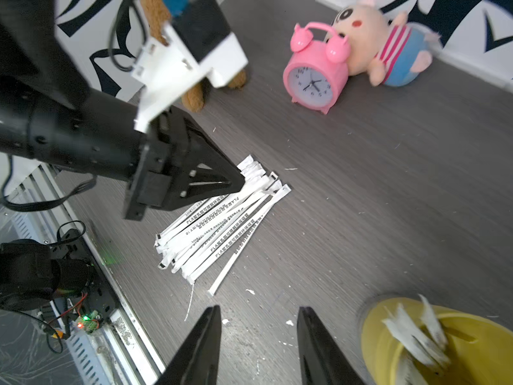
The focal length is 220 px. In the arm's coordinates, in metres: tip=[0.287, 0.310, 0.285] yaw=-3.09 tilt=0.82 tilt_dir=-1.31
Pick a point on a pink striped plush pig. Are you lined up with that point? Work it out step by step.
Pink striped plush pig: at (383, 54)
Where the gripper would land if lowered straight down: (300, 286)
Offset right in the picture: about 0.153 m
Offset up in the picture: about 0.332 m
Picture right, in the arm's axes = (cos(yaw), sin(yaw)) = (cos(-3.09), sin(-3.09)) = (-0.999, -0.052)
Picture up, in the arm's axes = (-sin(yaw), cos(yaw)) = (0.052, -0.999)
Move = offset right * picture right + offset up * picture up = 0.153 * (-0.999, -0.052) + 0.332 * (0.052, -0.999) = (-0.136, -0.340) m
Goal = tip + move = (0.287, 0.310) + (-0.136, -0.340) = (0.151, -0.030) m
Length of the move = sqrt((-0.136)^2 + (-0.340)^2) = 0.366 m
Lined up (within 0.02 m)? 0.366 >= 0.02, so no
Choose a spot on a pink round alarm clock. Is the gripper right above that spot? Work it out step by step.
Pink round alarm clock: at (313, 83)
Where the gripper would land if lowered straight down: (300, 286)
Offset right in the picture: about 0.041 m
Offset up in the picture: about 0.306 m
Picture right, in the arm's axes = (cos(yaw), sin(yaw)) = (cos(-3.09), sin(-3.09)) = (-0.999, -0.052)
Picture up, in the arm's axes = (-sin(yaw), cos(yaw)) = (0.052, -0.999)
Move = offset right * picture right + offset up * picture up = 0.041 * (-0.999, -0.052) + 0.306 * (0.052, -0.999) = (-0.025, -0.308) m
Goal = tip + move = (0.287, 0.310) + (-0.025, -0.308) = (0.262, 0.002) m
Length of the move = sqrt((-0.025)^2 + (-0.308)^2) = 0.309 m
Lined up (within 0.02 m)? 0.309 >= 0.02, so no
